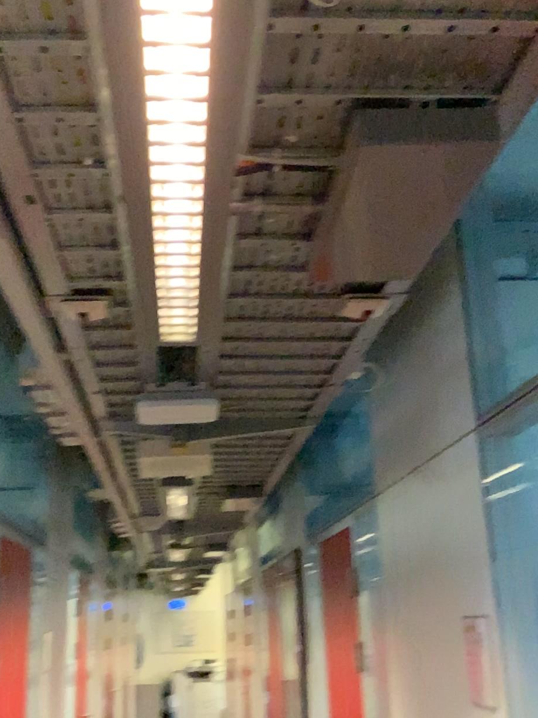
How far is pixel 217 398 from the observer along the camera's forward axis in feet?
8.70

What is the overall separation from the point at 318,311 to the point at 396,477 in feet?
4.55

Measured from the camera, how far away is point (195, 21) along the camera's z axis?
0.90 metres

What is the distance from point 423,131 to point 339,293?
76 cm

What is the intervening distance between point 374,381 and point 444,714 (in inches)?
46.0

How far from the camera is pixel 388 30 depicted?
1058mm

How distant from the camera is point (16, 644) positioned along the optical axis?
160 inches

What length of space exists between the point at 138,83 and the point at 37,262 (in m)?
0.75

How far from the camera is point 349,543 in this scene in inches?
170

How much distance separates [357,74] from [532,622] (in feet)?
4.88

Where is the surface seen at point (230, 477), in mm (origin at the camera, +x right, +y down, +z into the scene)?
(-165, 504, 3990)

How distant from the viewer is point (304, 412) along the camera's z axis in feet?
9.67

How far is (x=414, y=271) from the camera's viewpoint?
5.52 feet

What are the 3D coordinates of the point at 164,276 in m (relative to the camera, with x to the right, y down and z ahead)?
(-0.18, -0.14, 1.60)

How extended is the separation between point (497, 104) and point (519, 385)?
115 centimetres

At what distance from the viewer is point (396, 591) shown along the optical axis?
3.36m

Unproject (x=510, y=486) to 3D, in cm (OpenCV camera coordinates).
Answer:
(57, 30, 225)

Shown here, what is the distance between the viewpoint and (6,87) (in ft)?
3.68
